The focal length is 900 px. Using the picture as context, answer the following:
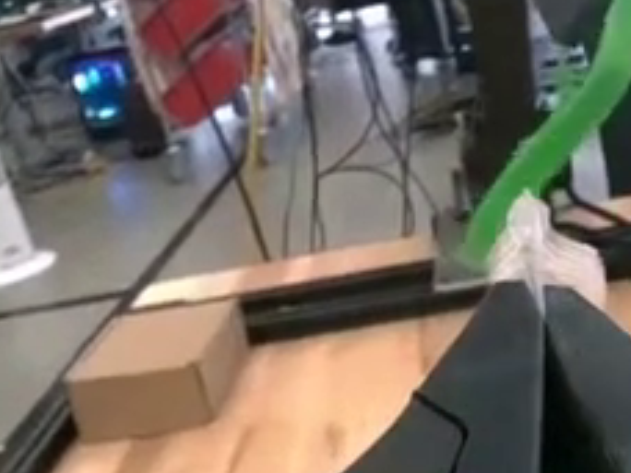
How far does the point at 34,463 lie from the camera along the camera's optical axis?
0.682 metres

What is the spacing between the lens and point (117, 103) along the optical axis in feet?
14.732

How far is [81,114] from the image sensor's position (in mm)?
4567

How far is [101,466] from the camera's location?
677 mm

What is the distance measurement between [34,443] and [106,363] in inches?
2.88

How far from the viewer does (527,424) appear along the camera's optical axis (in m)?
0.069

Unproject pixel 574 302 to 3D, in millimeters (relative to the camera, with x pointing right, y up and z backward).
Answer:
(28, -7, -94)

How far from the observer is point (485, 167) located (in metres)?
0.656

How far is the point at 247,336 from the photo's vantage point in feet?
2.575

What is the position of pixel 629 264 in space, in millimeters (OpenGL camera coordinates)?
(257, -23, -708)

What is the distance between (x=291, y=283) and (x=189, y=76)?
3214mm

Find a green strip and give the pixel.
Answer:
(585,98)

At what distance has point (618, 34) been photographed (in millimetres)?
140
